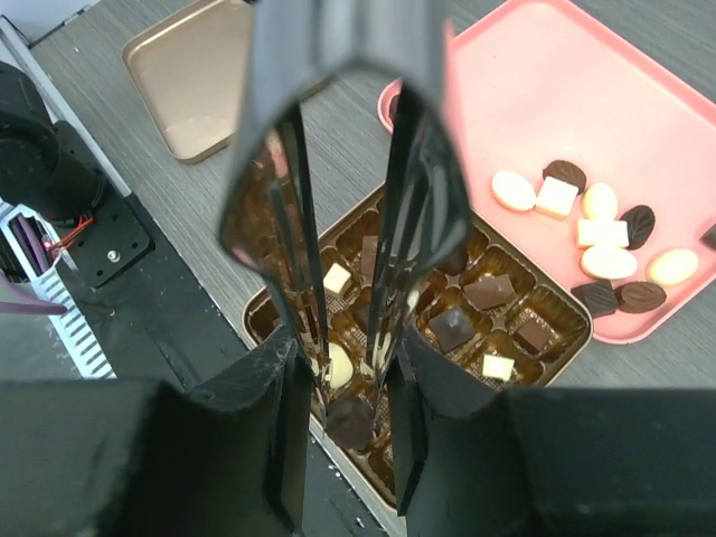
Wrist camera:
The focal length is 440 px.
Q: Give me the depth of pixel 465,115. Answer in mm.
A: about 406 mm
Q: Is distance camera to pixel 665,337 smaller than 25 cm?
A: no
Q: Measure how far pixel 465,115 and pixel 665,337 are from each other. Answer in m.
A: about 0.247 m
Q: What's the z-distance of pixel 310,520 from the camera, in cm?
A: about 32.0 cm
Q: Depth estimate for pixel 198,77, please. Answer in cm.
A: about 46.8 cm
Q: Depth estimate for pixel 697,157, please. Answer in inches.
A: about 14.3 in
